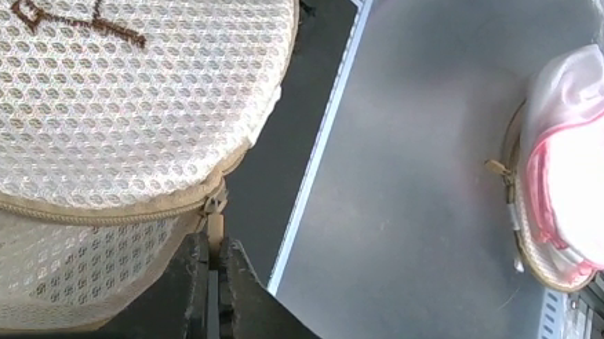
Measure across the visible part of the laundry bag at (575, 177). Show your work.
Actual span ~ 21.8 cm
Endpoints: (575, 51), (575, 288)
Apparent span = 288 - 51 = 237 px
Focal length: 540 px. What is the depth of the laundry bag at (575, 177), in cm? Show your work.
Distance = focal length * actual span / apparent span = 540 * 21.8 / 237 = 49.7 cm
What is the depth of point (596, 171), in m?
0.483
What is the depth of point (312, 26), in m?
0.355
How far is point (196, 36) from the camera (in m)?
0.166
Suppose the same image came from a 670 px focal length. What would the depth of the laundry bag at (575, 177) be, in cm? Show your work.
Distance = focal length * actual span / apparent span = 670 * 21.8 / 237 = 61.6 cm
